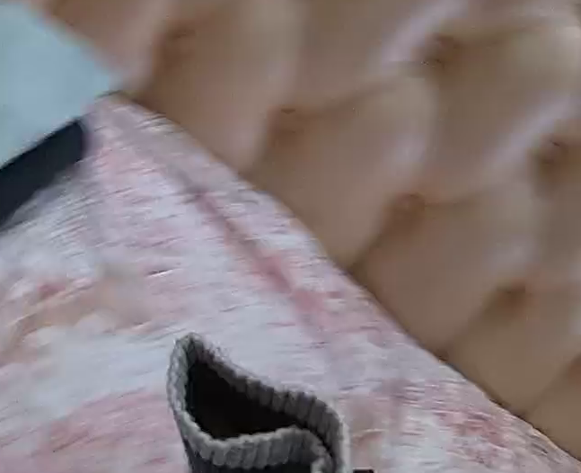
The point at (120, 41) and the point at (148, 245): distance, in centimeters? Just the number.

22.9

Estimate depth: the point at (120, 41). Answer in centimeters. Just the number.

47.0

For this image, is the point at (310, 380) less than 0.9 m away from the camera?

yes

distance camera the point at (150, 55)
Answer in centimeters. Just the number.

47.4

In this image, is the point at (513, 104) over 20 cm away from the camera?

yes

